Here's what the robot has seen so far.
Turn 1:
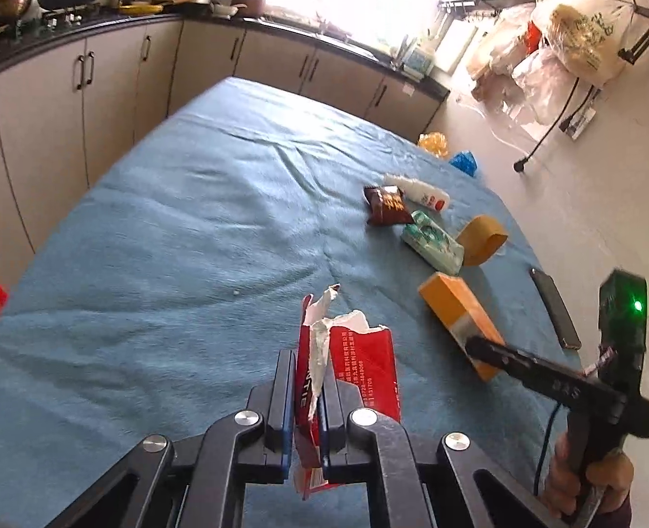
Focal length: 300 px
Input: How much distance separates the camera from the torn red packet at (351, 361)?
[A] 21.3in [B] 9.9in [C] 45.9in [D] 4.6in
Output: D
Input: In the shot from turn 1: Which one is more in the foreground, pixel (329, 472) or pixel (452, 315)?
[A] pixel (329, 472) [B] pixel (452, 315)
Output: A
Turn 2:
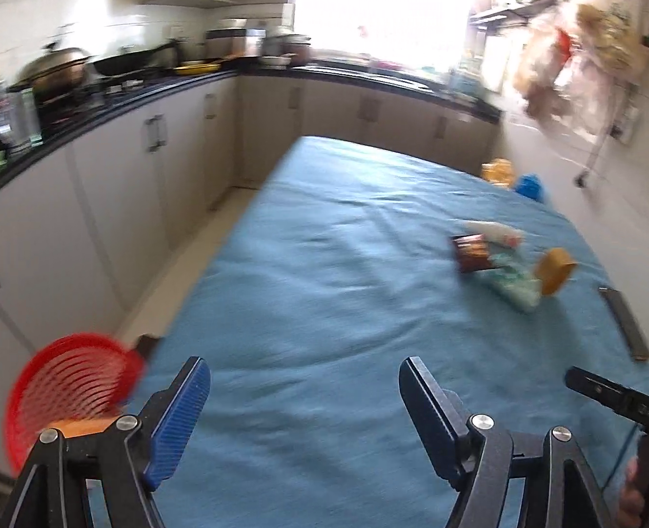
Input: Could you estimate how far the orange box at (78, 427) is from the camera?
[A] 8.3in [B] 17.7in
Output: A
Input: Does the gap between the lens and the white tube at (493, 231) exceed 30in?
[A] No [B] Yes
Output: A
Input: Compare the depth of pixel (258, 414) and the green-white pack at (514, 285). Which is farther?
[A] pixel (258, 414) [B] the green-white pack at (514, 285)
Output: B
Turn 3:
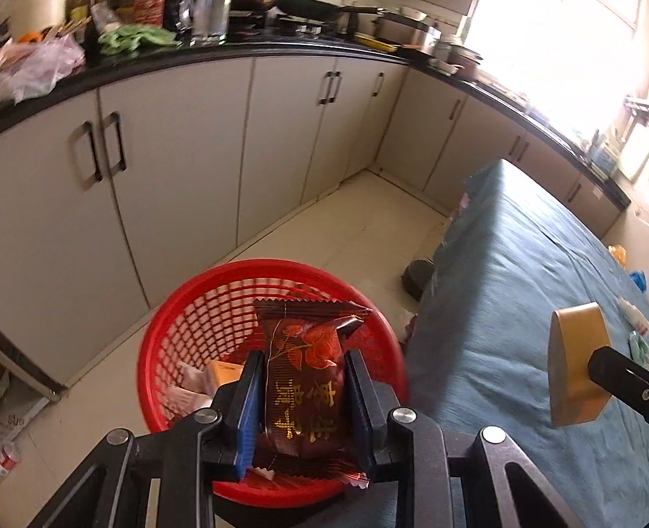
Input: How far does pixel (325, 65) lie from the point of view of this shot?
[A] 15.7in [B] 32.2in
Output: B
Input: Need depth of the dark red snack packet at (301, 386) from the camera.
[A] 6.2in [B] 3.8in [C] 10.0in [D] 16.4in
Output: B
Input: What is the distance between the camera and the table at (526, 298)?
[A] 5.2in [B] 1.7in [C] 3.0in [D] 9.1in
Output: D
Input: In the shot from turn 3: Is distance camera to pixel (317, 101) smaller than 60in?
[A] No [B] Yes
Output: B
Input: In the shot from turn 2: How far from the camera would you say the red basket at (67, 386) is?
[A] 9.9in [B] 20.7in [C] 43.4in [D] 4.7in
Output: A
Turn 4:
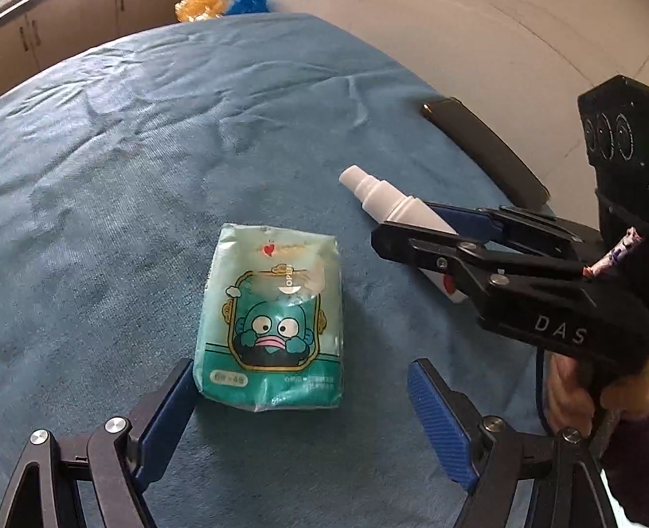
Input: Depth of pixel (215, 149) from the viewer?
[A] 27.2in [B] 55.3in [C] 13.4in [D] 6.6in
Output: D
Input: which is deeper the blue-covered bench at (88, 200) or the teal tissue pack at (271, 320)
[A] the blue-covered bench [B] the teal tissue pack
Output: A
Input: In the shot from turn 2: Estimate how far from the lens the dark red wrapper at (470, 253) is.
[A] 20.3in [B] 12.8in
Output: B
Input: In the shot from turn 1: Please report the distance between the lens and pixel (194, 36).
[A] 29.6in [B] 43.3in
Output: B
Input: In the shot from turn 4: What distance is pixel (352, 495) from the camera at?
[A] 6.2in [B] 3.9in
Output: B
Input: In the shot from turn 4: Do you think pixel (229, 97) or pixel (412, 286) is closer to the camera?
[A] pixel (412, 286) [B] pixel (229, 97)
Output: A
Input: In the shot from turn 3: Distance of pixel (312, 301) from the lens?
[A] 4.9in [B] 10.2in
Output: A
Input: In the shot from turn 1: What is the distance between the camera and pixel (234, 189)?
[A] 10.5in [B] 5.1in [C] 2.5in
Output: A
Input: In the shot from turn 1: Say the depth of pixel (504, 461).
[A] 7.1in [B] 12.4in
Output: A
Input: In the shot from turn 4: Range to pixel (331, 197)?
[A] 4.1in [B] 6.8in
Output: B
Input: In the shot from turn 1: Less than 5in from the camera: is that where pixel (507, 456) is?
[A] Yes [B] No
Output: B
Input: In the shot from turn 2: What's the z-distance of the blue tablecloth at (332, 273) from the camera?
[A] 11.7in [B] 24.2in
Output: A
